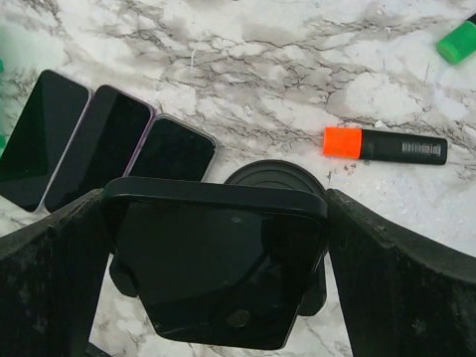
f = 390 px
From the camera's perspective, should a hand pushing the phone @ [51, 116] sideways away from the gripper start on its right or left side?
Right
If I rotate the picture 270 degrees clockwise, is the gripper below or above the phone?
Above
